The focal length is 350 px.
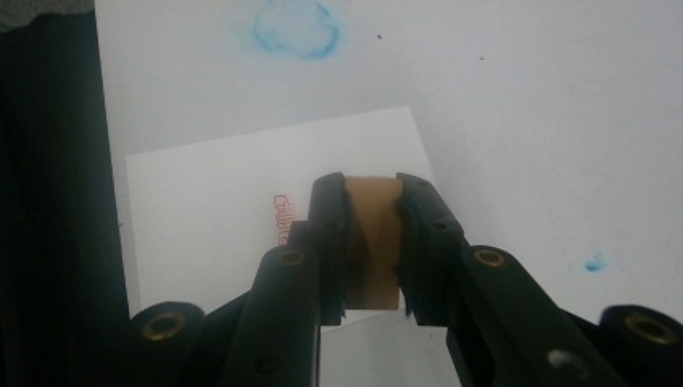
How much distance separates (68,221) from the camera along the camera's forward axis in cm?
15.9

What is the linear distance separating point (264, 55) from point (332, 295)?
0.157 metres

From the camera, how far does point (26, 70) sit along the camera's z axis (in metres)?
0.175

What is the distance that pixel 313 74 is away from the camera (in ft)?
0.638

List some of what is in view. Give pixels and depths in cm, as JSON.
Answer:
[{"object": "brown wooden stamp", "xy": [374, 234], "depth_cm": 10.1}]

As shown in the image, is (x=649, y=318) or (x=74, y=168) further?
(x=74, y=168)

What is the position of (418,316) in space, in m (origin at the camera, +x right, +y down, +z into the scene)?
(0.018, 0.029, 0.083)

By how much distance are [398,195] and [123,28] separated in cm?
18.4

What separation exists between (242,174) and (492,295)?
0.454 ft

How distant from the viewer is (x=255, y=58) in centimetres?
19.3

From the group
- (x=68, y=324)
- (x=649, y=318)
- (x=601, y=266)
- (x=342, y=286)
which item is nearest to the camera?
(x=649, y=318)

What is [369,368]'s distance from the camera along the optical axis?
157mm

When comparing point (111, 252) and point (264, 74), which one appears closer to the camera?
point (111, 252)

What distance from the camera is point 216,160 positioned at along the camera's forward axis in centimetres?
17.5

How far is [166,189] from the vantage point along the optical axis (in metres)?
0.168

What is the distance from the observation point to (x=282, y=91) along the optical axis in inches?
7.47

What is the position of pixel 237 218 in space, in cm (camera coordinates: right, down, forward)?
(-5.0, 1.2, 16.8)

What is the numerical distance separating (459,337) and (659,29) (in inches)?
11.37
